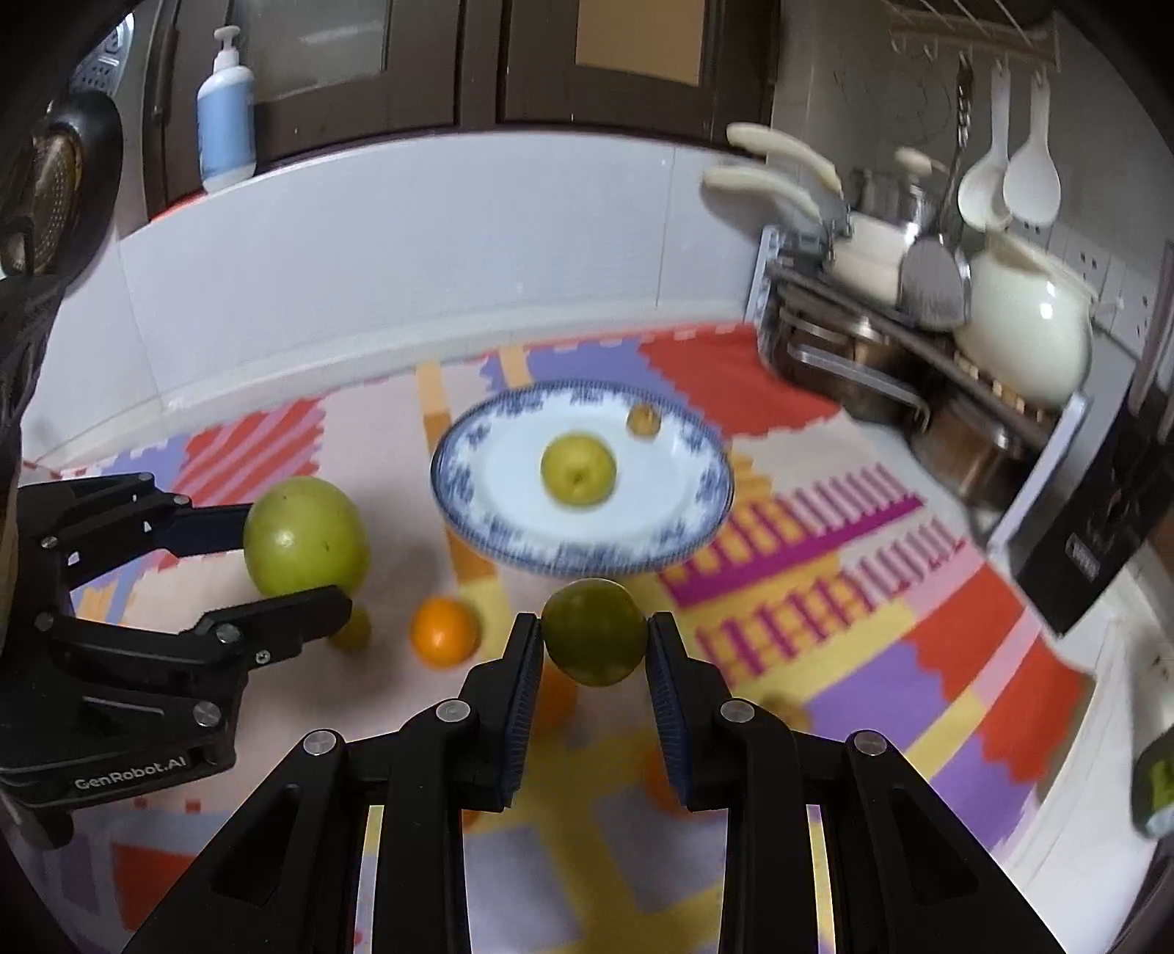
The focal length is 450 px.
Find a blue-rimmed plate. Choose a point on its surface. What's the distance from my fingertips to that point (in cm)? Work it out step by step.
Where the fingertips would meet: at (597, 629), depth ≈ 12.9 cm
Blue-rimmed plate: at (666, 508), depth ≈ 30.6 cm
Forward = object depth - fingertip depth = 30.6 - 12.9 = 17.7 cm
Right of the fingertips ≈ 4.8 cm
Down from the fingertips ≈ -3.4 cm
Straight-line distance = sqrt(forward^2 + right^2 + down^2) = sqrt(17.7^2 + 4.8^2 + (-3.4)^2) = 18.7 cm
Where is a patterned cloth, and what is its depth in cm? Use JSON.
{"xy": [841, 604], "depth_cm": 25.6}
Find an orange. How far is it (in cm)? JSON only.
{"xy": [446, 627], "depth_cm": 20.4}
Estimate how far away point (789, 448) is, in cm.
38.1
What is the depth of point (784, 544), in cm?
29.3
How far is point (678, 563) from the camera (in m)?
0.276
